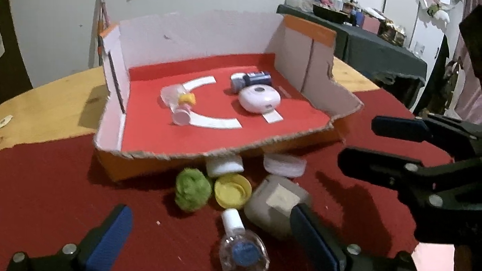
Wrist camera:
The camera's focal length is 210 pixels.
At which pixel can you see a yellow cap, and how far away, in millimeters? Answer: (233,191), 167 millimeters
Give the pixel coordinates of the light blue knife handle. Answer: not visible
narrower than 20 millimeters, the green fuzzy ball? Answer: no
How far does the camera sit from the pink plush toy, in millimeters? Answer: no pink plush toy in this image
